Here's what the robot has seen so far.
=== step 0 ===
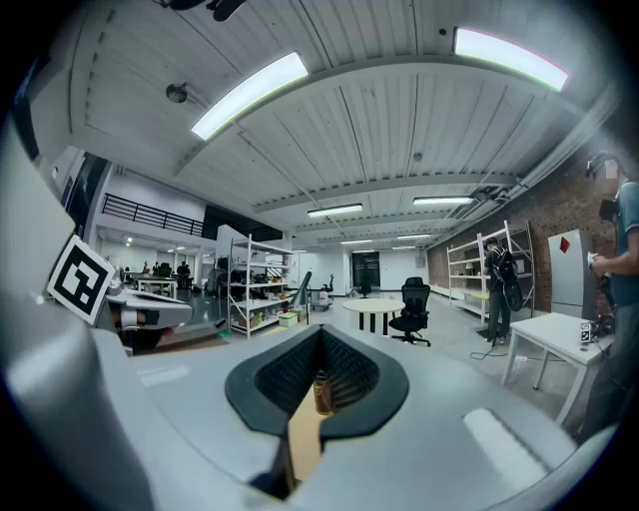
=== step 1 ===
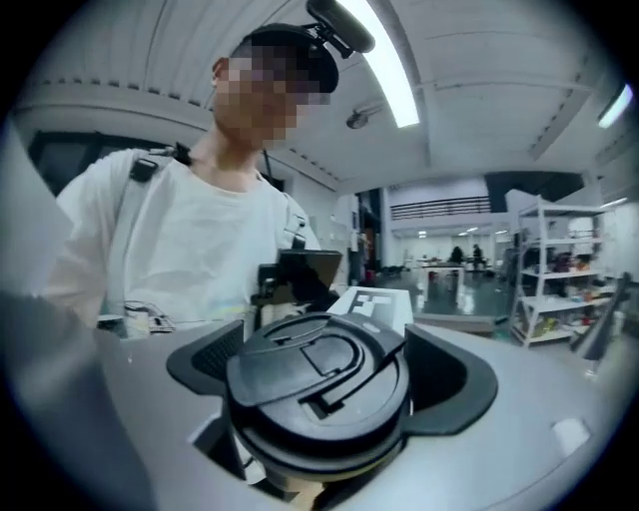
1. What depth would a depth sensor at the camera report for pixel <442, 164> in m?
1.89 meters
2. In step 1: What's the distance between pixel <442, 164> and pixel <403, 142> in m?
0.91 meters
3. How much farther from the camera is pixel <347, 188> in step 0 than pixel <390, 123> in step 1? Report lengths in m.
1.19 meters
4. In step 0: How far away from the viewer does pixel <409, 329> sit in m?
1.76 meters
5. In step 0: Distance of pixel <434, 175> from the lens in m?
1.98 meters
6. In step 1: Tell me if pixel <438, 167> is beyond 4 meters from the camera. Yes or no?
no
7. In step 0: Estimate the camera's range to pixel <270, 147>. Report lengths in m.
1.62 meters
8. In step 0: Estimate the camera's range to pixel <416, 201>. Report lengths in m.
2.26 meters
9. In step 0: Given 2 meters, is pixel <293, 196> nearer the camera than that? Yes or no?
no
